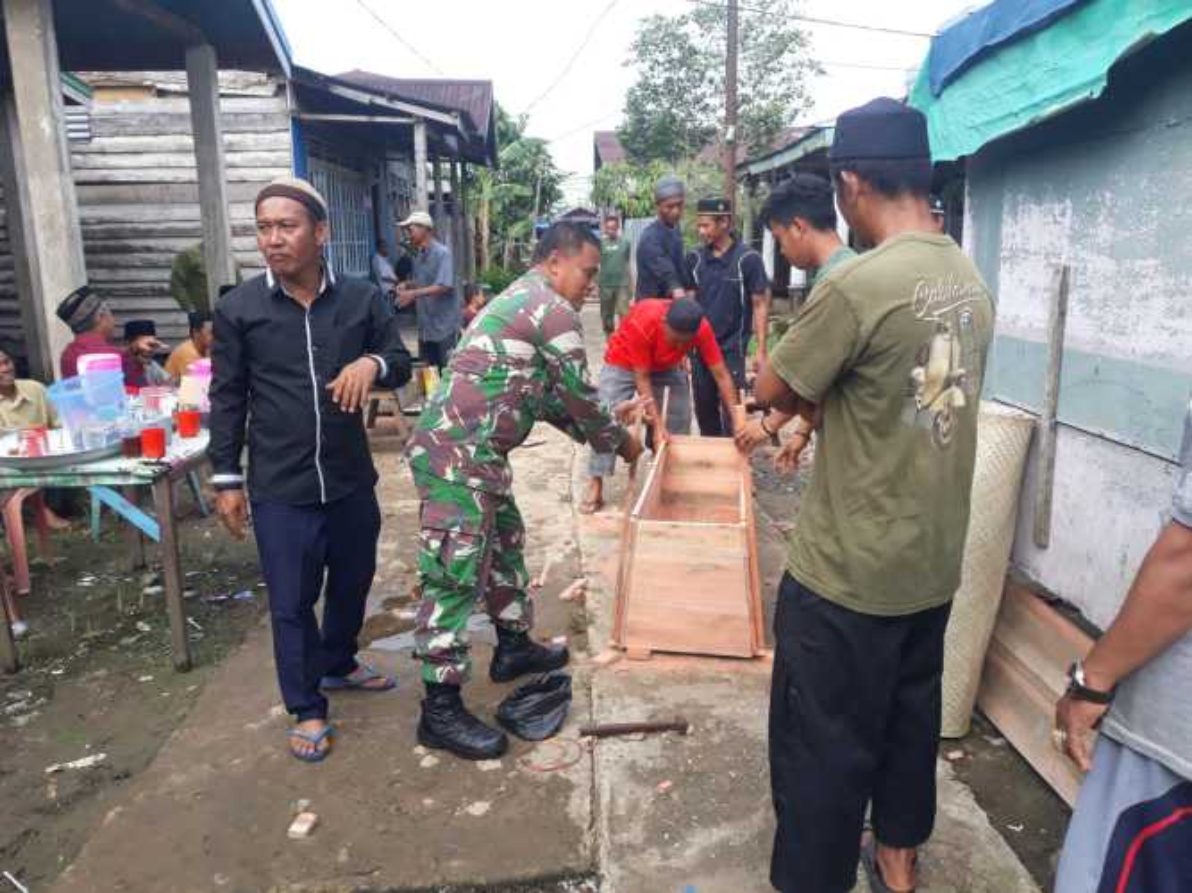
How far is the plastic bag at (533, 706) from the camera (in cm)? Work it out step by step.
Edges: (497, 707), (570, 707)
True size: about 26.7 cm
Size in pixels = 570 - 497 = 73 px
Focal length: about 880 px
Distance = focal length * true size / size in pixels = 880 * 26.7 / 73 = 321.9 cm
